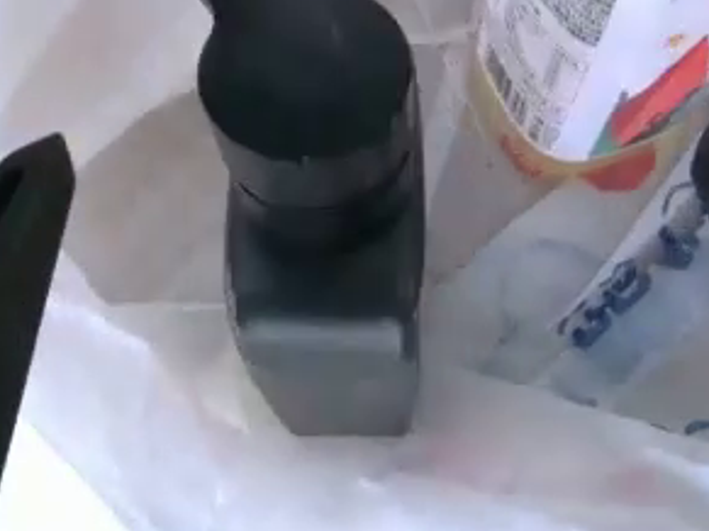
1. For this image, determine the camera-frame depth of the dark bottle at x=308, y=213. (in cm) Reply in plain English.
The distance between the lens and the dark bottle at x=308, y=213 is 11.6 centimetres.
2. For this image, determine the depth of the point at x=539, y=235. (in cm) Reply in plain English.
The distance between the lens and the point at x=539, y=235 is 24.6 centimetres.
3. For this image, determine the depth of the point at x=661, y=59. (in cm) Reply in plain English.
The distance between the lens and the point at x=661, y=59 is 17.8 centimetres.
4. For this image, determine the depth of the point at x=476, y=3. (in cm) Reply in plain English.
The distance between the lens and the point at x=476, y=3 is 26.8 centimetres.
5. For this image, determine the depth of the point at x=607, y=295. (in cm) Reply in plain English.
The distance between the lens and the point at x=607, y=295 is 23.6 centimetres.
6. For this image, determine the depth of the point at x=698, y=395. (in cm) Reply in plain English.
The distance between the lens and the point at x=698, y=395 is 22.3 centimetres.
